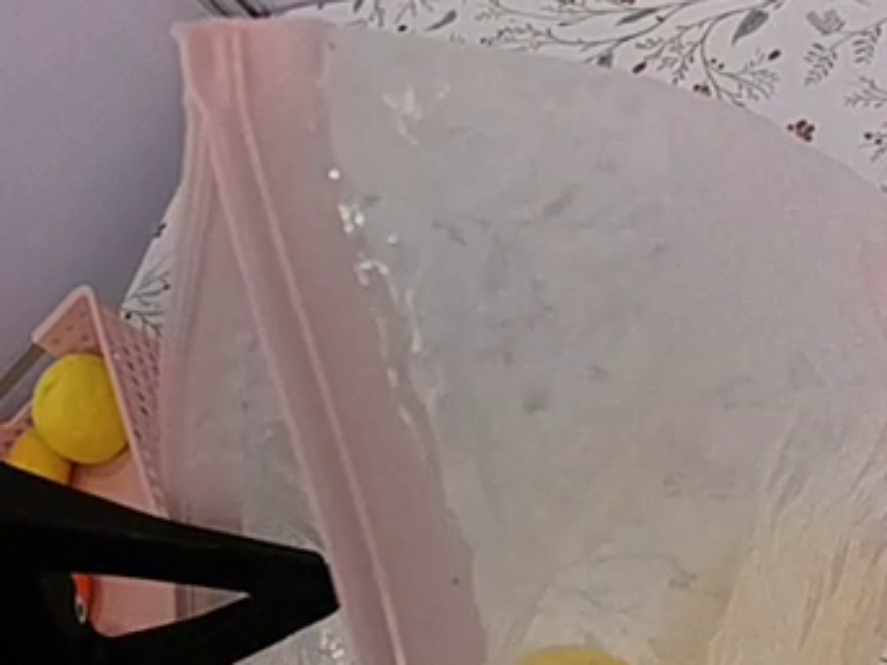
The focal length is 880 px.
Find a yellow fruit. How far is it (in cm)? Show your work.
Pixel: (76, 407)
Opposite edges: (60, 361), (92, 464)
Span in pixels = sqrt((92 - 60)**2 + (464 - 361)**2) = 108 px
Real span ~ 7.6 cm
Depth = focal length * real span / span in pixels = 880 * 7.6 / 108 = 61.9 cm
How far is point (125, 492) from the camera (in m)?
0.604
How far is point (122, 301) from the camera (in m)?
0.772
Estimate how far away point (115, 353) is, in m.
0.555
